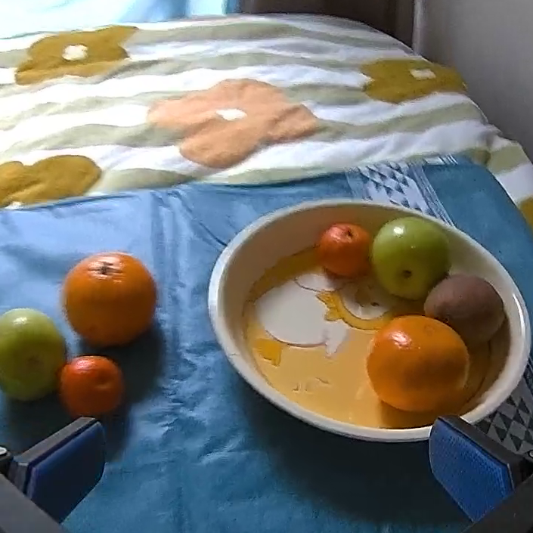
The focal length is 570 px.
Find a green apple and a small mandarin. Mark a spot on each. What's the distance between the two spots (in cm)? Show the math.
Green apple: at (410, 246), depth ≈ 35.4 cm
Small mandarin: at (343, 249), depth ≈ 38.0 cm
Offset in the image plane ≈ 4.0 cm
Depth offset = 38.0 - 35.4 = 2.6 cm
Distance = sqrt(offset in the image plane^2 + depth offset^2) = sqrt(4.0^2 + 2.6^2) = 4.8 cm
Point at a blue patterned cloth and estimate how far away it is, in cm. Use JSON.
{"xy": [202, 499], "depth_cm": 27.9}
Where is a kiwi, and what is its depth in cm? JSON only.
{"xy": [466, 306], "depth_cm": 32.4}
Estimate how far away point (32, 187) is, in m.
0.788
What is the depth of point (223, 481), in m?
0.287
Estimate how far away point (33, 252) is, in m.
0.411
